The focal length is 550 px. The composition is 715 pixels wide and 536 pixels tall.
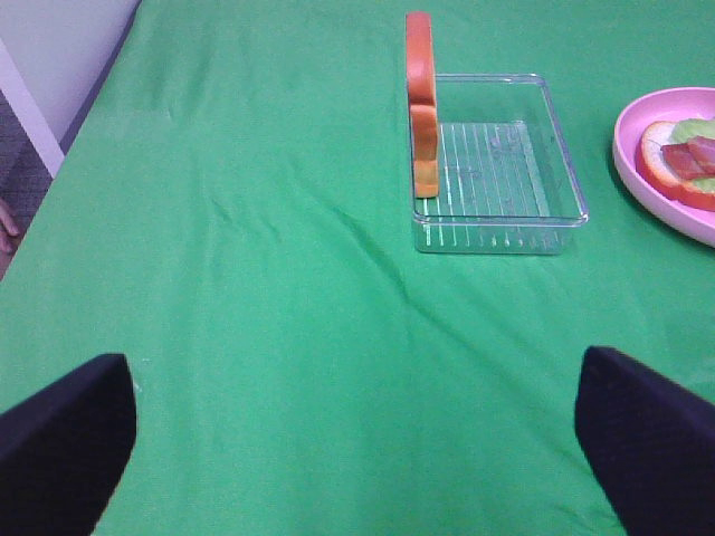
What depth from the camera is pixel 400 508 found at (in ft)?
1.088

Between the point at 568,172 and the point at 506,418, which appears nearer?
the point at 506,418

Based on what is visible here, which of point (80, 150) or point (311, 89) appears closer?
point (80, 150)

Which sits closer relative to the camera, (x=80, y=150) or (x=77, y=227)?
(x=77, y=227)

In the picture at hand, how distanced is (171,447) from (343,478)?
4.40 inches

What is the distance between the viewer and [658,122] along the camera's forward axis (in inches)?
21.15

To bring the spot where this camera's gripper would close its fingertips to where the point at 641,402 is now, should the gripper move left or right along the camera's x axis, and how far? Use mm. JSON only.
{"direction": "right", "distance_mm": 50}

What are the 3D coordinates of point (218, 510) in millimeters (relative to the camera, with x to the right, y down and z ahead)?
(-82, 159, 332)

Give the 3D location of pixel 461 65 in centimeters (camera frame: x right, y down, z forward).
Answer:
(12.1, -20.3, 63.0)

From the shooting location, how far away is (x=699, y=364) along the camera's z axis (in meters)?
0.391

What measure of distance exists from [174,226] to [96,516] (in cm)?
39.0

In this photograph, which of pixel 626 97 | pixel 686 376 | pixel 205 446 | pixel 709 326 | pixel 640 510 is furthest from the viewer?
pixel 626 97

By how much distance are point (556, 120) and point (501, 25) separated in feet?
0.819

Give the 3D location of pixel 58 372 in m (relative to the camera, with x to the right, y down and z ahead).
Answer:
(-0.207, 0.090, 0.388)

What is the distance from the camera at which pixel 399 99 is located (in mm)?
590

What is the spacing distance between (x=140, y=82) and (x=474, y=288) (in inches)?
16.90

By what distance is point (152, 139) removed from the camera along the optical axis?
54.7 centimetres

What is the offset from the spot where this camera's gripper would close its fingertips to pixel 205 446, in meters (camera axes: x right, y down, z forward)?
(-0.096, 0.098, 0.235)

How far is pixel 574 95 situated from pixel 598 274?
0.240 metres

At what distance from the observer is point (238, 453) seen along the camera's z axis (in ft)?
1.156

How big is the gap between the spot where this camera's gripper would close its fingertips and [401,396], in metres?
0.267

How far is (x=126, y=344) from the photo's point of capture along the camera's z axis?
402 mm

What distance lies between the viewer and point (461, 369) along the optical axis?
389mm

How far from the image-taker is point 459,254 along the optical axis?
1.491 ft

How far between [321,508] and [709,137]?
1.509 ft

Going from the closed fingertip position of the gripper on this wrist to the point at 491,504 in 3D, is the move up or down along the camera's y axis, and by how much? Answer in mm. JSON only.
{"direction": "down", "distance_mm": 125}

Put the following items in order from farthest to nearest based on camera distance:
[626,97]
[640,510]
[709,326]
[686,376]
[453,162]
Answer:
[626,97] → [453,162] → [709,326] → [686,376] → [640,510]
